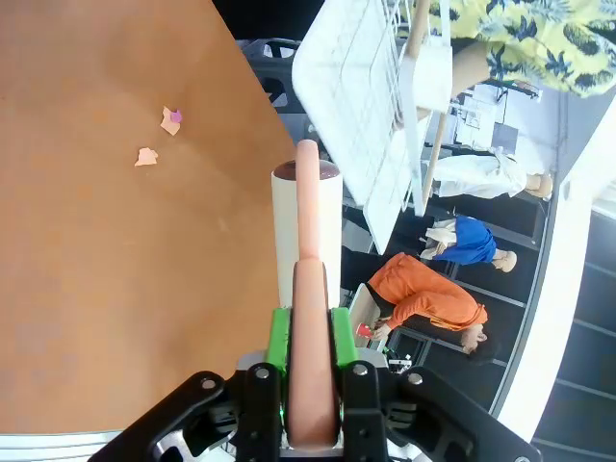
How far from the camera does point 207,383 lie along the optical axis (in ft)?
0.323

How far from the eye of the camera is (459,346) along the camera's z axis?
4184 mm

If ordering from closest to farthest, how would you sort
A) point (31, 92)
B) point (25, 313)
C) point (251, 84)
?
point (31, 92)
point (25, 313)
point (251, 84)

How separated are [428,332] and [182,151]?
14.975 feet

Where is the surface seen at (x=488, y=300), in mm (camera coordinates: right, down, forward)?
(2478, 864, 4248)

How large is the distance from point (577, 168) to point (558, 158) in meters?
0.500

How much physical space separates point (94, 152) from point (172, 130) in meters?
0.110

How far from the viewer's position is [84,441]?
14.29 inches

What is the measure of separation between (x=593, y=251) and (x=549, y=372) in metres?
1.834

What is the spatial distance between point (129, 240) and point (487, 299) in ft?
15.687

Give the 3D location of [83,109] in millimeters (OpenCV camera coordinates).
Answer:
(-217, -124, 275)

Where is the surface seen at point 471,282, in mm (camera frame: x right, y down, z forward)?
(2267, 623, 4406)

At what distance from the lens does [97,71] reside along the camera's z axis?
273 millimetres

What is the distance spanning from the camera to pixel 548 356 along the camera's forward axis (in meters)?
3.673

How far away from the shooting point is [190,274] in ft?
1.662

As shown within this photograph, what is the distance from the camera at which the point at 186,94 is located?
0.390 meters

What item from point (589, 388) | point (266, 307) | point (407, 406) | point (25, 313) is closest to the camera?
point (407, 406)

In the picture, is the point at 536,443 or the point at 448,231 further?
the point at 536,443

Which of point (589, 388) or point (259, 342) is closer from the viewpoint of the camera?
point (259, 342)

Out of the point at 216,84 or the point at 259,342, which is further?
the point at 259,342

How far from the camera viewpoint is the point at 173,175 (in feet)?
1.377

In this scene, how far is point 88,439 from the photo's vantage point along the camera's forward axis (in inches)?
14.59

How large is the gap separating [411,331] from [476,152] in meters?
3.168
